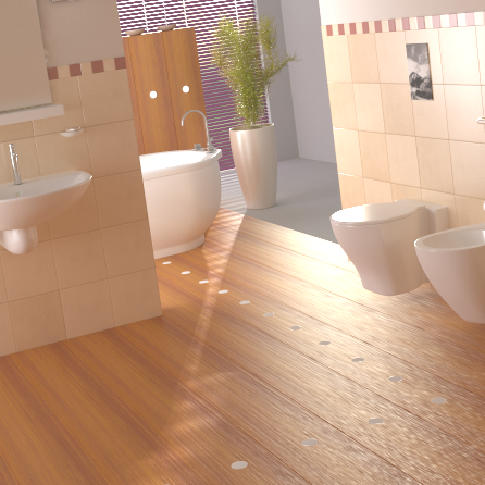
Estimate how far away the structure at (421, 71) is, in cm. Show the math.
Edge pixels: (416, 43), (422, 99)
Actual span ≈ 27.7 cm
Apparent span = √((422 - 416)² + (99 - 43)²) = 56 px
Focal length ≈ 960 px
Distance = focal length × actual span / apparent span = 960 × 27.7 / 56 = 474.9 cm
